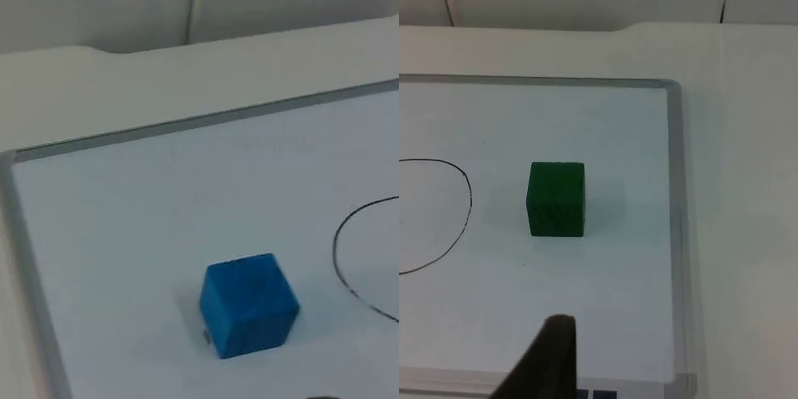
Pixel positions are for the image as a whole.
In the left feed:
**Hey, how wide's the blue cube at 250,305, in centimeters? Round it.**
approximately 7 cm

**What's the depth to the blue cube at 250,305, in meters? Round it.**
approximately 0.43 m

